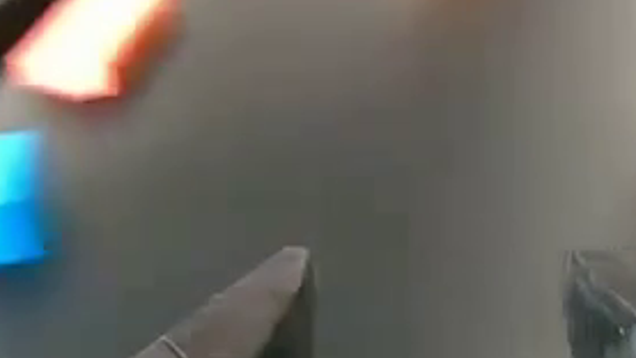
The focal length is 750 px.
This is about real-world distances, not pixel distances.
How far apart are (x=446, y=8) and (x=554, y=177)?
10.8cm

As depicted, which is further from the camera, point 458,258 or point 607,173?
point 607,173

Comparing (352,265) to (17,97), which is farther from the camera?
(17,97)

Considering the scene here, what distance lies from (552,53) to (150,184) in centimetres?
18.1

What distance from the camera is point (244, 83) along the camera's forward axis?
1.009 ft

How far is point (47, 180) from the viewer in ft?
0.901

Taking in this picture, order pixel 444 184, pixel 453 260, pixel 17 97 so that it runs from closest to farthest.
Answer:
1. pixel 453 260
2. pixel 444 184
3. pixel 17 97

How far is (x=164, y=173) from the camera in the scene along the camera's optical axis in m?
0.276

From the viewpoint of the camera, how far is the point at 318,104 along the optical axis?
0.300m

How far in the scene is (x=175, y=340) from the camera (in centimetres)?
7.5

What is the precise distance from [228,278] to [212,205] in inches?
1.22

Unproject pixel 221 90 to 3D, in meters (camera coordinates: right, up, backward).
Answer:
(-0.038, 0.036, -0.304)

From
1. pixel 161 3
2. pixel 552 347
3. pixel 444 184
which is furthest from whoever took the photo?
pixel 161 3

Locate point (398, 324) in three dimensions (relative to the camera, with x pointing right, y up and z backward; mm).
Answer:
(26, -46, -238)

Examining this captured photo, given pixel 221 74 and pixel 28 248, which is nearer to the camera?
pixel 28 248

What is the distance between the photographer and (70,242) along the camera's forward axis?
0.257m

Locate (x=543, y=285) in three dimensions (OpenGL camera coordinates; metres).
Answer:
(0.076, -0.036, -0.247)

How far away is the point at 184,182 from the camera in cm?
27.4

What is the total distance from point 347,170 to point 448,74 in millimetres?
70

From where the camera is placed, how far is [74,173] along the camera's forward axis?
0.906 ft

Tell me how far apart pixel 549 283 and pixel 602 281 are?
163 millimetres

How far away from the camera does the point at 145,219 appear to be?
263 mm

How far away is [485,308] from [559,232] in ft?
0.142
